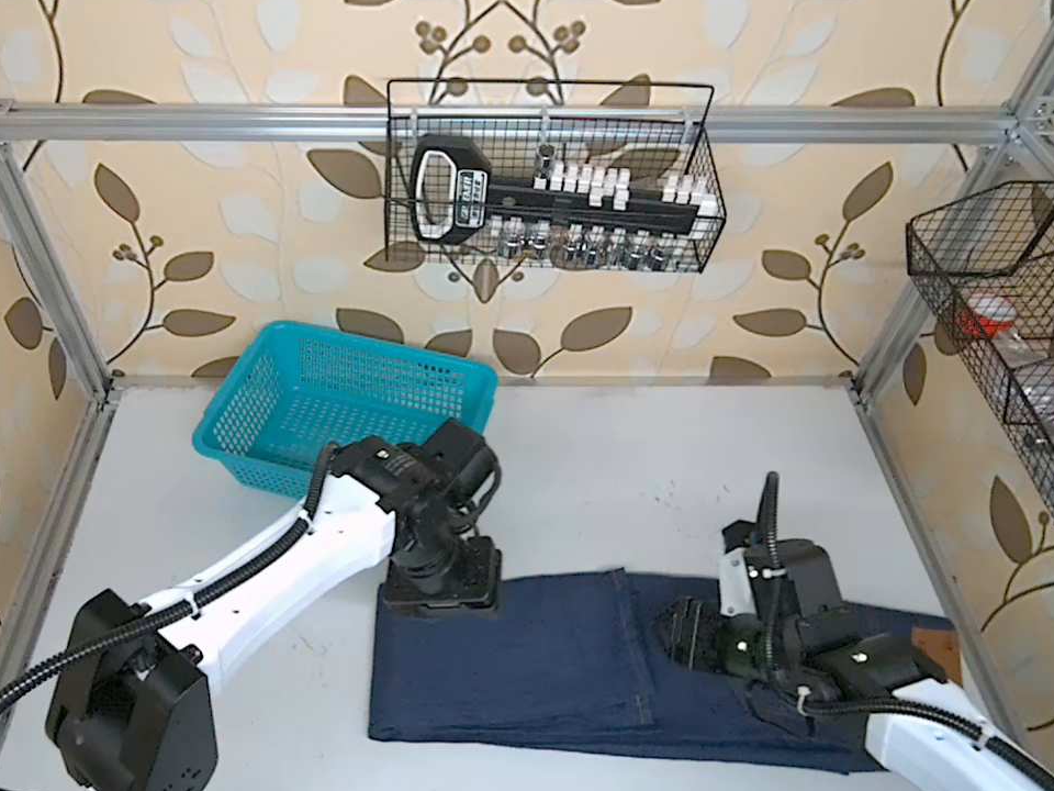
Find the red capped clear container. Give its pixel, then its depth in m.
(989, 314), 0.825 m
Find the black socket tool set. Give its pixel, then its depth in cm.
(552, 211), 86.0 cm
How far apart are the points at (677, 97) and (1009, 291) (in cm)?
42.5
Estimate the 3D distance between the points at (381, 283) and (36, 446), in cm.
51.8
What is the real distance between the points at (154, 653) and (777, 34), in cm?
88.2
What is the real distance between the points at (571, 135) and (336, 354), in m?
0.43
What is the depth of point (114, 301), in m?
1.16
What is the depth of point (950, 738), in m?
0.53
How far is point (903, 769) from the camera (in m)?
0.55
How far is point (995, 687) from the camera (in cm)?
97.7
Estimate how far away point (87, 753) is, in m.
0.49
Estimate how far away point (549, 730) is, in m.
0.88
